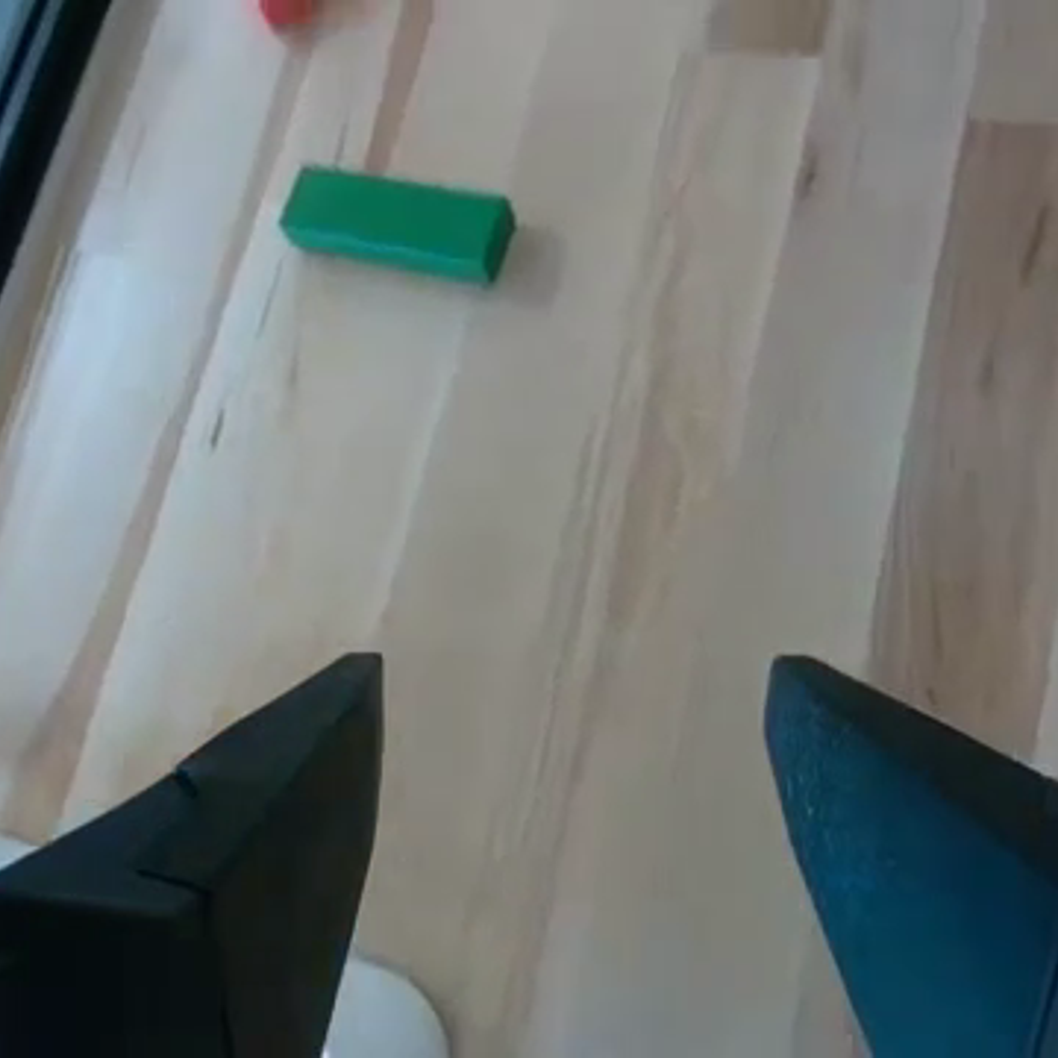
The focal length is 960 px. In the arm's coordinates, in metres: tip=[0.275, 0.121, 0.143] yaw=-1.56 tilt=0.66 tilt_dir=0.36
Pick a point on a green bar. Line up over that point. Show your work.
Green bar: at (398, 224)
Where the gripper would land: (699, 759)
Offset right in the picture ≈ -0.085 m
Offset up in the picture ≈ 0.167 m
Picture right, in the arm's axes = (cos(yaw), sin(yaw)) = (cos(-1.56), sin(-1.56)) = (0.011, -1.000)
Picture up, in the arm's axes = (-sin(yaw), cos(yaw)) = (1.000, 0.011)
Move = offset right × picture right + offset up × picture up = -0.085 × (0.011, -1.000) + 0.167 × (1.000, 0.011) = (0.166, 0.087) m
Target = tip + move = (0.275, 0.121) + (0.166, 0.087) = (0.441, 0.208) m
Length of the move = √(0.166² + 0.087²) = 0.187 m
Lined up before the move (within 0.02 m)? 0.187 ≥ 0.02, so no
